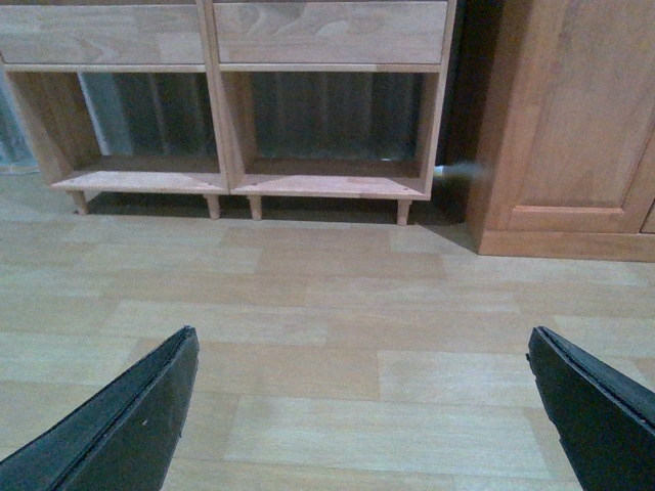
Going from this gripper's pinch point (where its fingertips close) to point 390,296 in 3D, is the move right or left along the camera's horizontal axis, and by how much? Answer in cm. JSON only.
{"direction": "right", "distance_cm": 14.1}

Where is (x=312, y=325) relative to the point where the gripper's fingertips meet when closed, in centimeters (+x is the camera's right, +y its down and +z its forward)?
(-4.1, 14.2, 79.0)

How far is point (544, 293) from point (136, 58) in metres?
1.167

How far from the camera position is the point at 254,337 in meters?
0.861

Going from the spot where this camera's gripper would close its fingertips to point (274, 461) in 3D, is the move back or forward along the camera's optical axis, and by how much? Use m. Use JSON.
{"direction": "forward", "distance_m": 0.527}

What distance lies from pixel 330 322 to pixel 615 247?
78.3cm

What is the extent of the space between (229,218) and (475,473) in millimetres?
981

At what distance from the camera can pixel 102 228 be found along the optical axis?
1258mm

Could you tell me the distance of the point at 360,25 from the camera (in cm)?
93.8

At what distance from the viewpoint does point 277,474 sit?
0.609 metres

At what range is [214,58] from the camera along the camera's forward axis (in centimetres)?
101.0

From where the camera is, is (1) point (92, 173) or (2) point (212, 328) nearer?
(2) point (212, 328)

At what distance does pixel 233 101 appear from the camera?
1158 mm

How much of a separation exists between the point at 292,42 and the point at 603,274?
3.165 feet

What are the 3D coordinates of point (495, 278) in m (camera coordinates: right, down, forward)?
(0.420, 0.071, 1.016)

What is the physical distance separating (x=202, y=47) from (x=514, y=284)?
37.95 inches

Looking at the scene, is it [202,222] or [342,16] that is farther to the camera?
[202,222]

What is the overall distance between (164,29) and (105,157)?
68.8 centimetres

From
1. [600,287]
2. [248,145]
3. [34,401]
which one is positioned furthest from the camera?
[248,145]

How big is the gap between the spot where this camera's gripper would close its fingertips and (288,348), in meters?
0.759

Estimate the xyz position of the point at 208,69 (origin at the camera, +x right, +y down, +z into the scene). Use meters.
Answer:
(-0.302, -0.459, 1.024)

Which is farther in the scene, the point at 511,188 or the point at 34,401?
the point at 511,188

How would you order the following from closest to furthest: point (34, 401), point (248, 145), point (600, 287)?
point (34, 401) → point (600, 287) → point (248, 145)

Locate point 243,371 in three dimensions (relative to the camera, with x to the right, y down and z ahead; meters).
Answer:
(-0.163, 0.234, 0.781)

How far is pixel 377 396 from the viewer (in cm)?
73.1

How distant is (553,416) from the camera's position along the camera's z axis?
9.1 centimetres

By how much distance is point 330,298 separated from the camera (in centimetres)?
96.6
